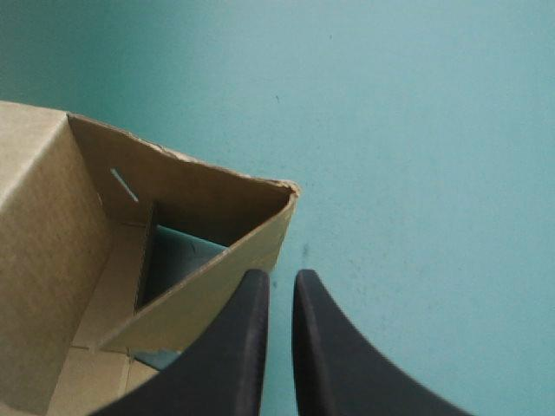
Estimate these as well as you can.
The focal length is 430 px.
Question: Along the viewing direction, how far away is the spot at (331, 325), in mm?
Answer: about 89 millimetres

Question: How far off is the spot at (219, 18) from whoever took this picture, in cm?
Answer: about 43.2 centimetres

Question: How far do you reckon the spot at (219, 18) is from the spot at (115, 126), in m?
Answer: about 0.151 metres

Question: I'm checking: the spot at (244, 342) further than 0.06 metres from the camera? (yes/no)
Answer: yes

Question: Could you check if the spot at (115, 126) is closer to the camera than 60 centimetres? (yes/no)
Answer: yes

